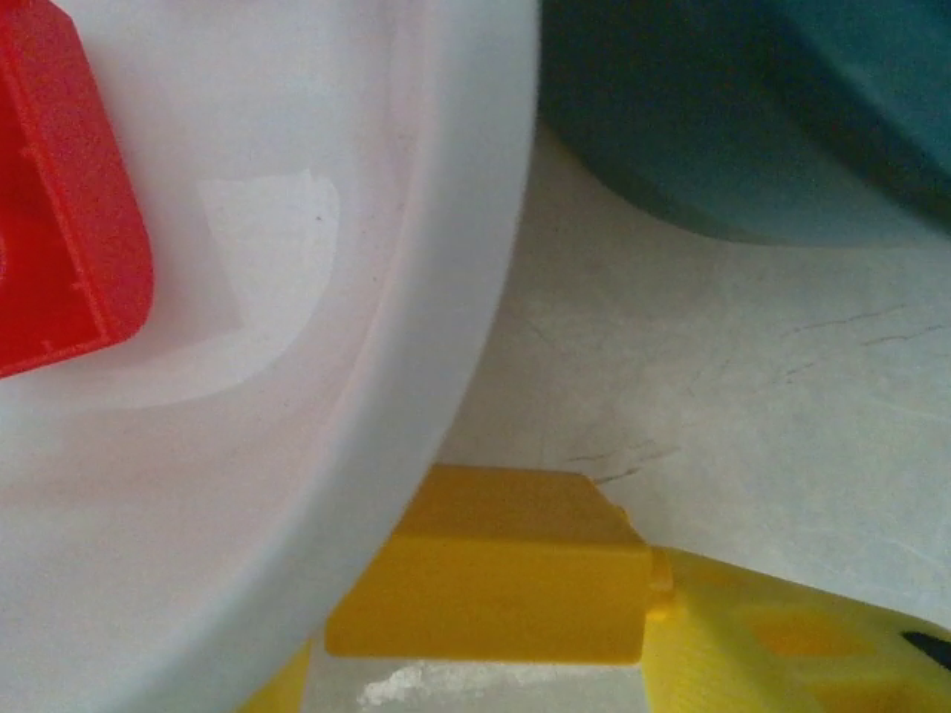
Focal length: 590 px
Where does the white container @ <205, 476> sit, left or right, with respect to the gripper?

left

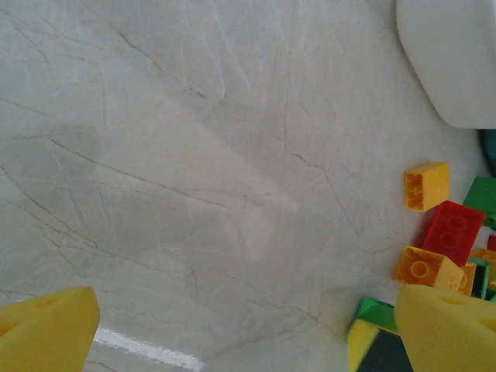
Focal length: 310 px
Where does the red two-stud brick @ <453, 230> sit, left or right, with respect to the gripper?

right

